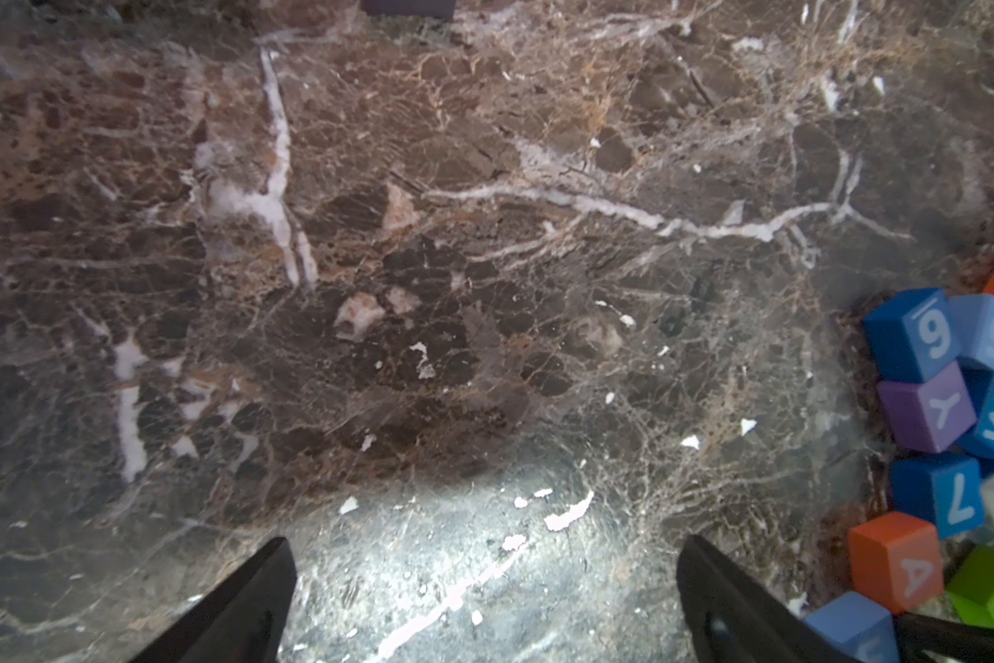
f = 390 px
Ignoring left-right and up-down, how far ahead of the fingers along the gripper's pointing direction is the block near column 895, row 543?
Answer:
1.7 inches
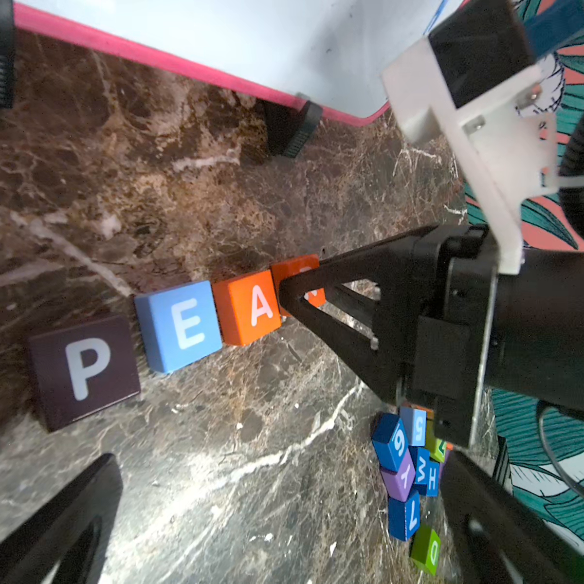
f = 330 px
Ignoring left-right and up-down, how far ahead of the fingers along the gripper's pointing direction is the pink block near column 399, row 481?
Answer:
4.2 inches
